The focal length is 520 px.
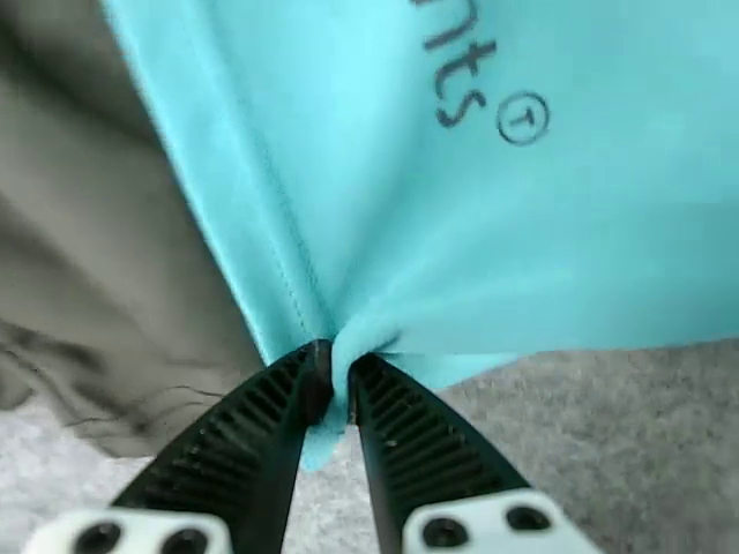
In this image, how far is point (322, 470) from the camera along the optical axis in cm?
15.6

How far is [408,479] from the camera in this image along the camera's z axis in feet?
0.28

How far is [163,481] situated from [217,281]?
56 millimetres

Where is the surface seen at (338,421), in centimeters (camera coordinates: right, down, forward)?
(-0.4, 3.8, 13.3)

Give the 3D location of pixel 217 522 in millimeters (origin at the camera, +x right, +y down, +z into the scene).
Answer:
(-19, 35, 73)

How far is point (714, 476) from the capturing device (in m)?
0.15

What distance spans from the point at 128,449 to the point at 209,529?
0.10 meters

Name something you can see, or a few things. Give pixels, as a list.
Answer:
- teal shirt (462,208)
- olive shirt (94,290)

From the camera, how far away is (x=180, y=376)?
0.473ft

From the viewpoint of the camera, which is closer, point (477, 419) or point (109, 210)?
point (109, 210)

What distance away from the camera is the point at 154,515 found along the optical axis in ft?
0.24

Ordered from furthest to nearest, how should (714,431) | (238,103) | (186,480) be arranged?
(714,431) → (238,103) → (186,480)

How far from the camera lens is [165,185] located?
12.3cm

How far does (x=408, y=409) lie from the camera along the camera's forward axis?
104mm

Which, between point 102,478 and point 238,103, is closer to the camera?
point 238,103

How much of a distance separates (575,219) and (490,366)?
0.04m

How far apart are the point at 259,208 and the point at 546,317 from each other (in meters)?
0.07

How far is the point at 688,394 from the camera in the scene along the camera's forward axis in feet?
0.47
